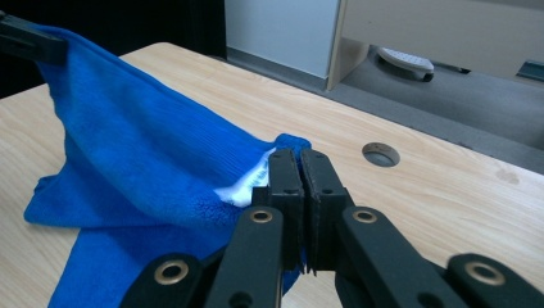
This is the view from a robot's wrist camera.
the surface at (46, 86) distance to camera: 0.49 meters
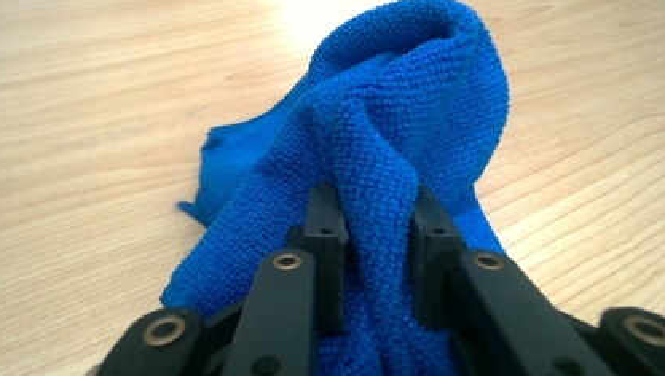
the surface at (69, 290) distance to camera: 0.15 meters
